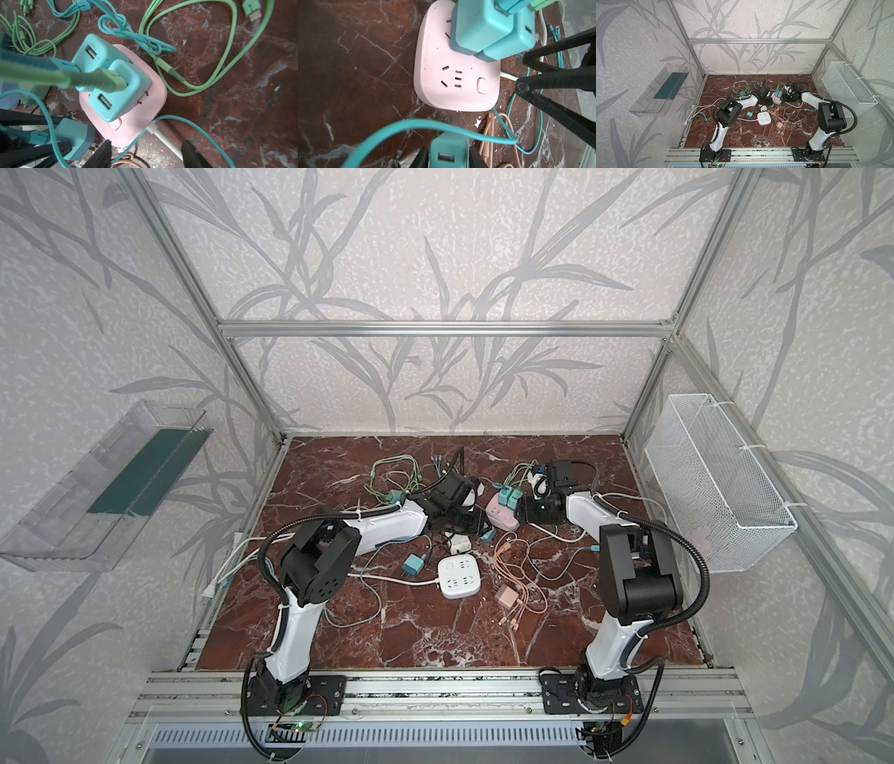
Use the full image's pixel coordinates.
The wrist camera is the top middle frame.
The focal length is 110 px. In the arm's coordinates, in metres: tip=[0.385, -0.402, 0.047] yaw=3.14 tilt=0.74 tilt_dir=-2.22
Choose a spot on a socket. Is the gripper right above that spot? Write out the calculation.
Socket: pixel (445, 93)
Going straight down, the gripper lands at: (448, 153)
Gap right in the image ~ -0.001 m
Gap up in the image ~ 0.047 m
Image right, in the arm's axes = (cos(yaw), sin(yaw)) = (cos(3.14), sin(3.14)) = (-1.000, 0.002)
Image up, in the arm's axes = (-sin(yaw), cos(yaw)) = (-0.002, -1.000)
Move = gap right * image right + gap up * image up = -0.001 * (-1.000, 0.002) + 0.047 * (-0.002, -1.000) = (0.001, -0.047) m
New position = tip + move = (0.385, -0.402) + (0.001, -0.047) = (0.386, -0.449) m
Length of the move = sqrt(0.001**2 + (-0.047)**2) = 0.047 m
Lined up (within 0.02 m)? 0.047 >= 0.02, so no
